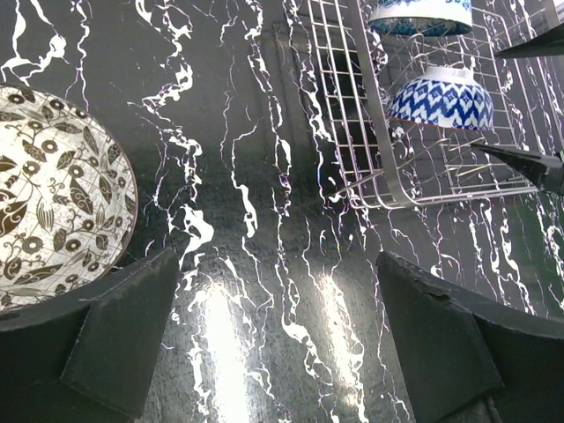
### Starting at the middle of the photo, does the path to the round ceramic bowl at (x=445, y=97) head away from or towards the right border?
towards

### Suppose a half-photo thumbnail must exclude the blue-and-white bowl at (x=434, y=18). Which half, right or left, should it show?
left

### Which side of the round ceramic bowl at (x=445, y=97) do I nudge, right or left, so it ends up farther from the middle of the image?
left

